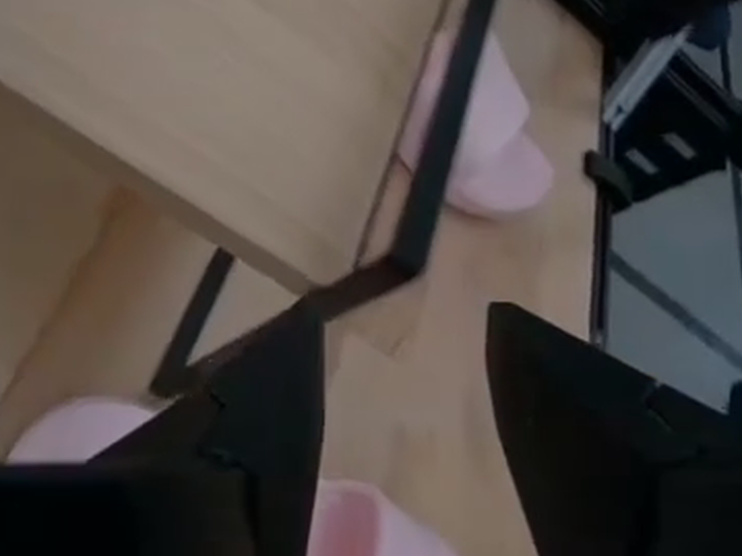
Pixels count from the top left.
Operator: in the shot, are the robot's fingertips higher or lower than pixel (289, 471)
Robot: Higher.
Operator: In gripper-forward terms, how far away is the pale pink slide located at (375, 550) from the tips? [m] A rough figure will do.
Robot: Approximately 0.11 m.
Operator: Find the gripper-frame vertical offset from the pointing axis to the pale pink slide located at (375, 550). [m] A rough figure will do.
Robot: 0.16 m down.
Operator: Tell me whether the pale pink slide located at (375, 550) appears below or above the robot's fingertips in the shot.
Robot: Below.
